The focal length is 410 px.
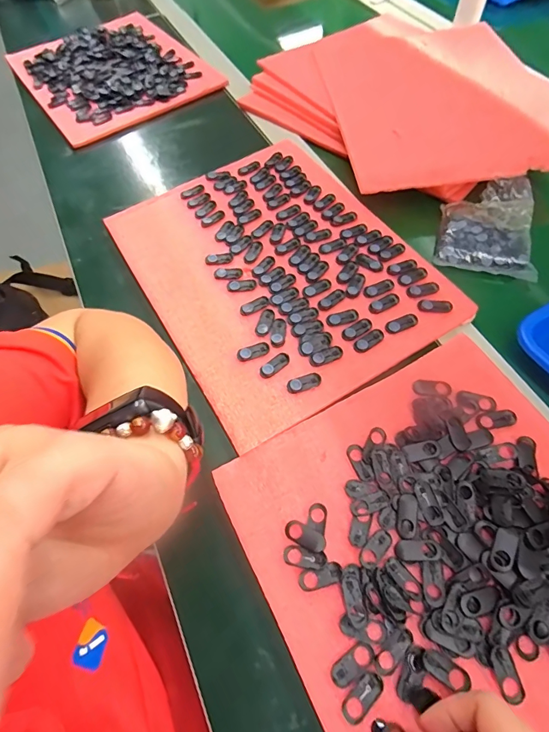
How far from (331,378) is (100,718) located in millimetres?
275

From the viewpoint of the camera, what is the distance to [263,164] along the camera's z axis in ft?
1.71

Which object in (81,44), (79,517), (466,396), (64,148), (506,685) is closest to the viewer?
(79,517)

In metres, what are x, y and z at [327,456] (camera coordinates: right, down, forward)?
(0.043, 0.075, 0.333)

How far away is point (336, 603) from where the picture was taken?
0.28 metres

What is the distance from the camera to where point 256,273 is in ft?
1.42

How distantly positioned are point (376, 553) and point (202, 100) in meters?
0.68

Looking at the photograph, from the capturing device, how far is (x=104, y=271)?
0.47 meters

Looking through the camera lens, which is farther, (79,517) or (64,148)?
(64,148)

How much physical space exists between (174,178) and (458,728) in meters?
0.61

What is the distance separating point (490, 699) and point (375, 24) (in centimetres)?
84.7

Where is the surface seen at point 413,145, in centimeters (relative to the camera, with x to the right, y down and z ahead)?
(17.0, -26.9, 49.6)

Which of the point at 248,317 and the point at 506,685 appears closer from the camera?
the point at 506,685

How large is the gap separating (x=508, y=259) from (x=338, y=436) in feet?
0.89

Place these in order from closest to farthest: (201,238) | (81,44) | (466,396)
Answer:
1. (466,396)
2. (201,238)
3. (81,44)

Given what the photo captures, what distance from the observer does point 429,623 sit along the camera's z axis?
269mm

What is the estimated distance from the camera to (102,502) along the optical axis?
121 mm

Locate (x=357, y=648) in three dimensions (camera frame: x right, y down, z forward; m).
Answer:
(0.055, 0.187, 0.269)

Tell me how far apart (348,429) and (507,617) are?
0.16m

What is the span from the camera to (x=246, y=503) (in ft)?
1.05

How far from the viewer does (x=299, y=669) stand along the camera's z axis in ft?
0.87

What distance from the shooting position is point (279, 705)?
0.860ft

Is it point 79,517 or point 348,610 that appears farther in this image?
point 348,610
